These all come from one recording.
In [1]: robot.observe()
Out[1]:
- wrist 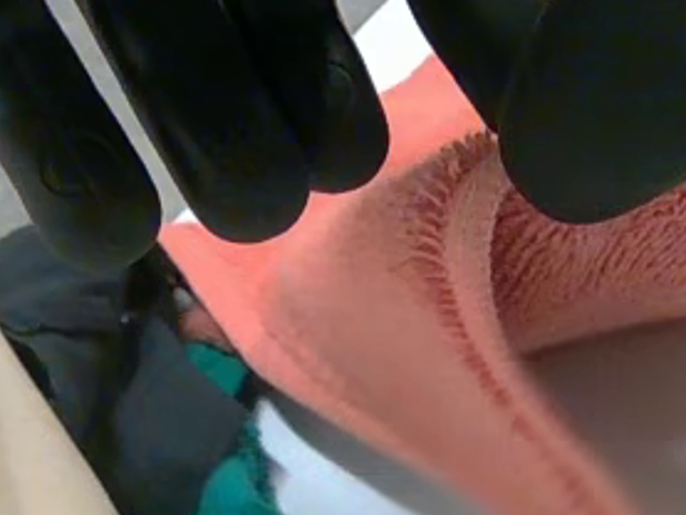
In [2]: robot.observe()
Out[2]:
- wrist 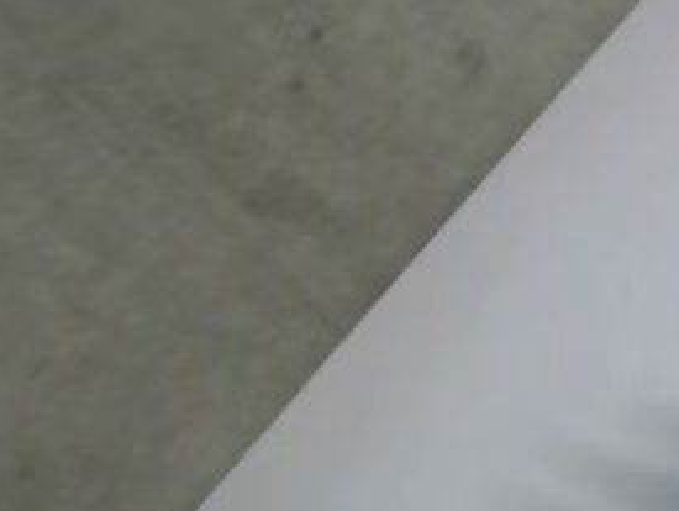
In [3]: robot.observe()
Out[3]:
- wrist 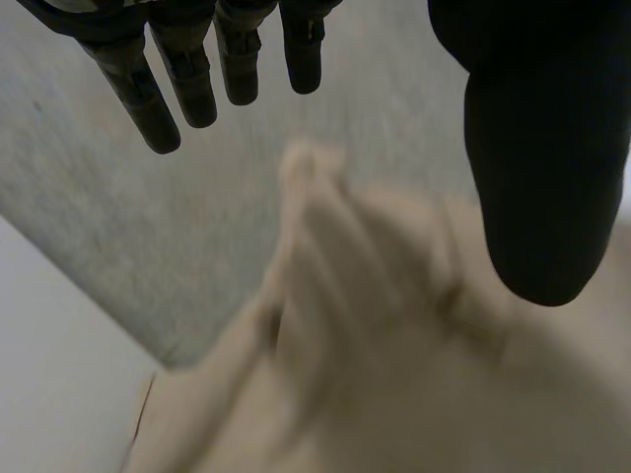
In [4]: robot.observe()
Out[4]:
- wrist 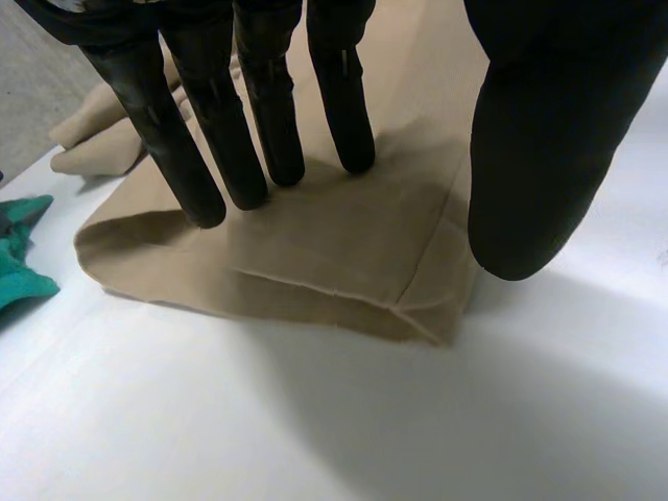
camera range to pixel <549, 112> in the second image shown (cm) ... 74
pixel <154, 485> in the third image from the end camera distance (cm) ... 69
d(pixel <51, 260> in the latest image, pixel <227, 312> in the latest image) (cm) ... 20
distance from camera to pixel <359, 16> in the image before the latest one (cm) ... 51
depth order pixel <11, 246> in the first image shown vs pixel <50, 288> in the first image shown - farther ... pixel <11, 246> in the first image shown
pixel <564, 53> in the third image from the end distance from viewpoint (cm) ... 77
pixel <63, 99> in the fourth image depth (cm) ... 63
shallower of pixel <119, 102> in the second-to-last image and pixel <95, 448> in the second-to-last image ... pixel <95, 448> in the second-to-last image
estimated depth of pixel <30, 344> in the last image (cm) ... 22
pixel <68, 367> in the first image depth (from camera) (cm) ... 28
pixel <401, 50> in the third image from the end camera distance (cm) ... 73
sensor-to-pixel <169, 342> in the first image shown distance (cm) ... 34
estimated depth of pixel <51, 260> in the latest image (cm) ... 29
